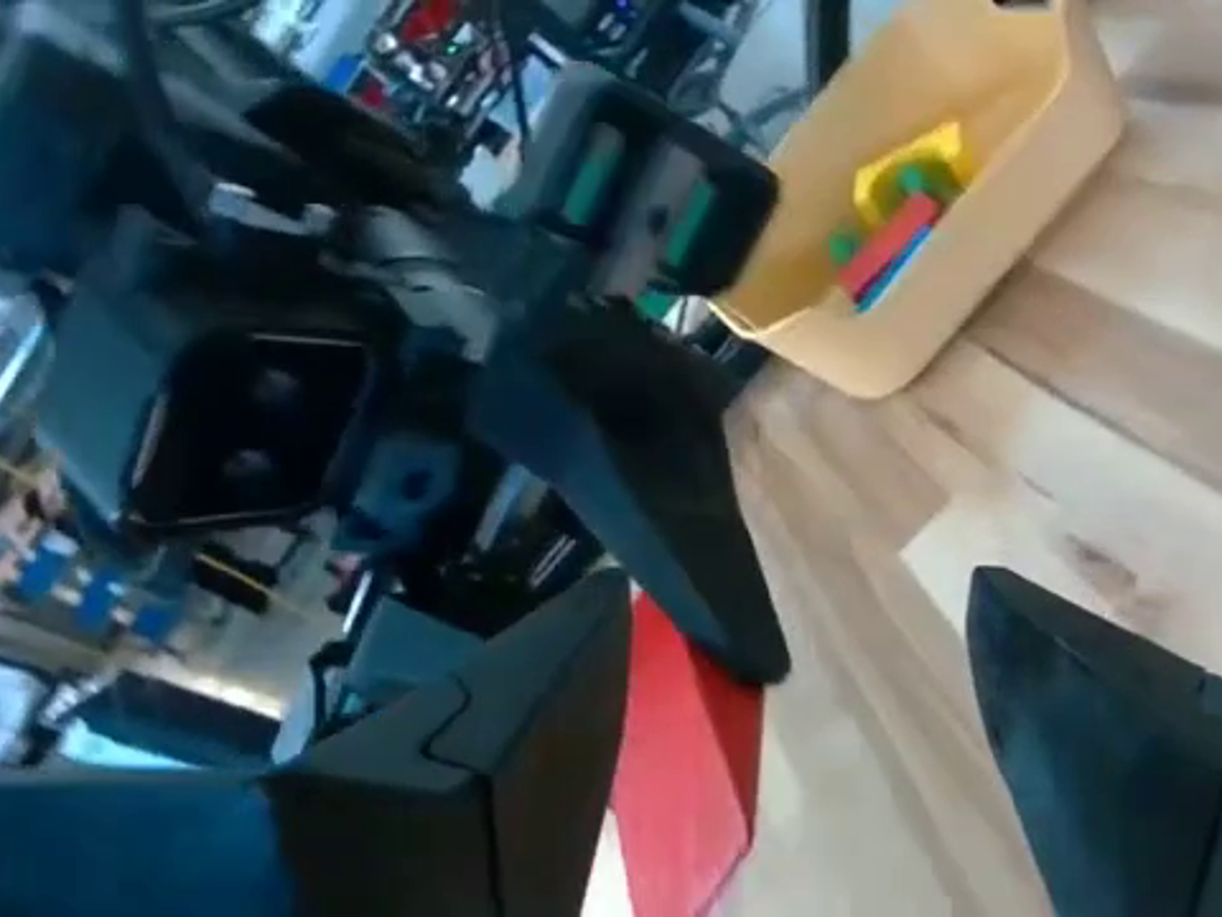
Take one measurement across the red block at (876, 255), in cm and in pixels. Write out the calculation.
Physical size ≈ 5.8 cm
Edges: (846, 289), (930, 199)
Size in the image = sqrt((930 - 846)^2 + (289 - 199)^2) = 123 px
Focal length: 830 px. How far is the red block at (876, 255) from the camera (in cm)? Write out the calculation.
Depth = focal length * physical size / size in the image = 830 * 5.8 / 123 = 39.1 cm
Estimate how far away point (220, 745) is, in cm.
178.0
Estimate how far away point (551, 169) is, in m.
0.161
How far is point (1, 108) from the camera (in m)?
0.162
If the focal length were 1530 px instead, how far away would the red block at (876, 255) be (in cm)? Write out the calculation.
Depth = focal length * physical size / size in the image = 1530 * 5.8 / 123 = 72.1 cm
